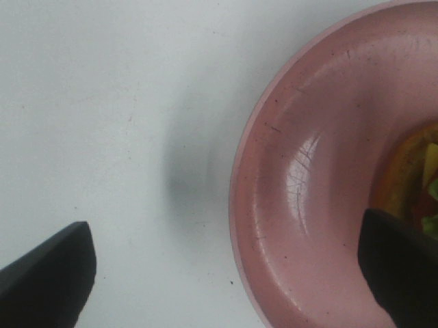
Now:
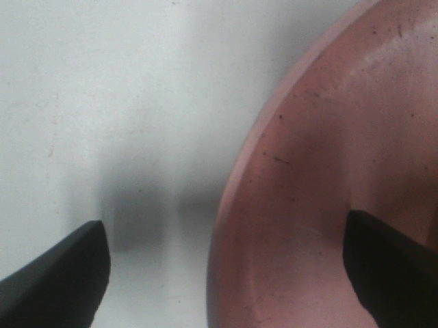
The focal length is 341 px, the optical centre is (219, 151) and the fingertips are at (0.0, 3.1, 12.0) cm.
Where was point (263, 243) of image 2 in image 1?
[262, 184]
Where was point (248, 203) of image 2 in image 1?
[253, 156]
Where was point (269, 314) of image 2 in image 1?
[265, 233]
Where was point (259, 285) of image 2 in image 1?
[259, 213]
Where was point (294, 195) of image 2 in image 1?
[283, 152]
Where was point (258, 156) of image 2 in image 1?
[261, 124]
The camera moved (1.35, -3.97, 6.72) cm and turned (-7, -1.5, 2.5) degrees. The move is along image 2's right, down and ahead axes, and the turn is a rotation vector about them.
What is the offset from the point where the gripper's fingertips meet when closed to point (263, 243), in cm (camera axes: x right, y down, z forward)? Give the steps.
In image 1: (262, 184)
Lens distortion: small
Corrected for the turn = (262, 184) rotated by (7, 1.5, -2.5) degrees = (271, 140)
Disparity in y = 140 - 243 = -103 px
Pixels from centre = 140 - 151 = -11 px
Depth = (focal length · move down - pixels from centre · move ahead) / disparity = (341 · (-3.97) - (-11) · 6.72) / (-103) = (-1353.77 - (-73.92)) / (-103) = -1279.85 / (-103) = 12.4 cm
Right of the camera = (x - centre x) · depth / focal length = (263 - 219) · 12.4 / 341 = 1.6 cm
Down from the camera = (y - centre y) · depth / focal length = (243 - 151) · 12.4 / 341 = 3.3 cm
From the fingertips = (right, down, depth) - fingertips = (1.6, 3.3, 12.4) - (0.0, 3.1, 12.0) = (1.6, 0.2, 0.4) cm
If I closed now, would that point be between the fingertips? yes
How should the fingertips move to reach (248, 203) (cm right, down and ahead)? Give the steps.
In image 1: (253, 156)
Lens distortion: small
Corrected for the turn = (253, 156) rotated by (7, 1.5, -2.5) degrees = (262, 112)
Disparity in y = 112 - 203 = -91 px
Pixels from centre = 112 - 151 = -39 px
Depth = (focal length · move down - pixels from centre · move ahead) / disparity = (341 · (-3.97) - (-39) · 6.72) / (-91) = (-1353.77 - (-262.08)) / (-91) = -1091.69 / (-91) = 12.0 cm
Right of the camera = (x - centre x) · depth / focal length = (248 - 219) · 12.0 / 341 = 1.0 cm
Down from the camera = (y - centre y) · depth / focal length = (203 - 151) · 12.0 / 341 = 1.8 cm
From the fingertips = (right, down, depth) - fingertips = (1.0, 1.8, 12.0) - (0.0, 3.1, 12.0) = (1.0, -1.3, 0.0) cm
If I closed now, would that point be between the fingertips? maybe
